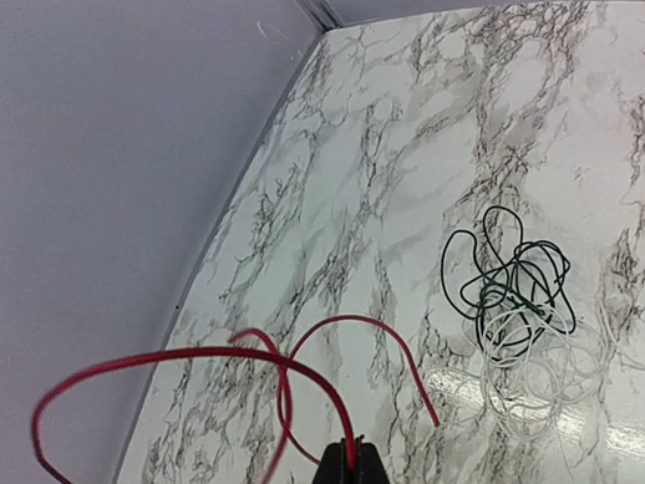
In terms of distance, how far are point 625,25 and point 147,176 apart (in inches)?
23.98

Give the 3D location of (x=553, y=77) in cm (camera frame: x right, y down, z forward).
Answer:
(23.4, -16.9, 36.2)

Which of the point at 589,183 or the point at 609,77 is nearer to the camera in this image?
the point at 589,183

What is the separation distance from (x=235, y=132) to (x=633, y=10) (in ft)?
1.840

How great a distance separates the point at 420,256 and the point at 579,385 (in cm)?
18.0

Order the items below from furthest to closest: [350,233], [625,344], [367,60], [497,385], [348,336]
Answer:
[367,60] → [350,233] → [348,336] → [497,385] → [625,344]

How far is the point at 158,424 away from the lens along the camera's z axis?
492mm

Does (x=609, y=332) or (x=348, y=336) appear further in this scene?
(x=348, y=336)

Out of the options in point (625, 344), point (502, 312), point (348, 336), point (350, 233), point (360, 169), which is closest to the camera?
point (625, 344)

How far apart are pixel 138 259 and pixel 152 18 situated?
1.073 feet

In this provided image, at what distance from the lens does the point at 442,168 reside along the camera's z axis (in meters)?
0.399

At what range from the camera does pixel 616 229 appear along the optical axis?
0.897 ft

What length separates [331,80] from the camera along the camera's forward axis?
57.6 centimetres

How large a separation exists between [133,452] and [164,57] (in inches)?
21.42

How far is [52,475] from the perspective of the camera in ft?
1.504

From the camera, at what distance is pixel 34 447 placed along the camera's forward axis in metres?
0.439

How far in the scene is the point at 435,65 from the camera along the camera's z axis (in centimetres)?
46.7

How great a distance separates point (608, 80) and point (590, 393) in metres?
0.292

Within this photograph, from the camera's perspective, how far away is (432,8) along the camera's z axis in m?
0.559

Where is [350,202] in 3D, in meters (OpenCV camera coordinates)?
(0.030, -0.043, 0.453)

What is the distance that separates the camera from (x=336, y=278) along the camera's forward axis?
0.421 metres

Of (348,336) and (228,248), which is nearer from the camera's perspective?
(348,336)

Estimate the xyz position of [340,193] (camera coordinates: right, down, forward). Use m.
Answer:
(0.020, -0.054, 0.468)
